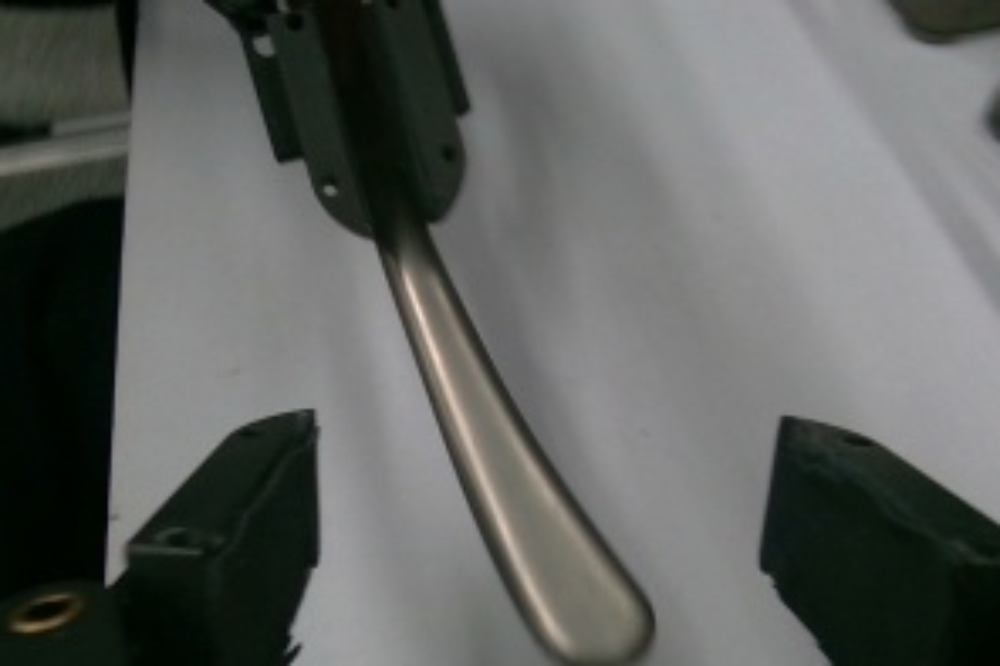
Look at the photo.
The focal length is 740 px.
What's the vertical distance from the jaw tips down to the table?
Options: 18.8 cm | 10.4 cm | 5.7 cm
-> 5.7 cm
